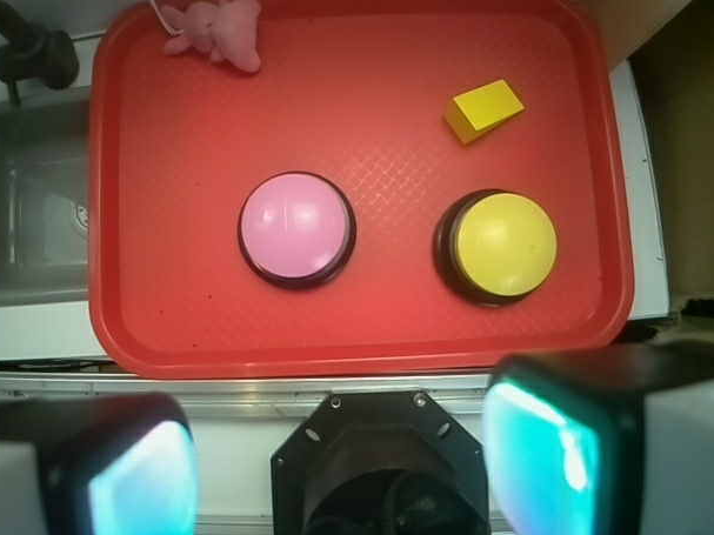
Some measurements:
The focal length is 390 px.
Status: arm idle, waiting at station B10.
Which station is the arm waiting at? Station B10
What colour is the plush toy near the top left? Pink
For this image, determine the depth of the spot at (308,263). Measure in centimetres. 28.8 centimetres.
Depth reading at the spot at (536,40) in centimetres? 33.3 centimetres.
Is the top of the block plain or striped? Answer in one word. Plain
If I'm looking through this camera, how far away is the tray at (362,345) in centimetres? 31.2 centimetres.
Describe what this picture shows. A robot's gripper is above a red tray holding two round dome-shaped buttons, one pink and one yellow, along with a yellow block and a pink soft toy.
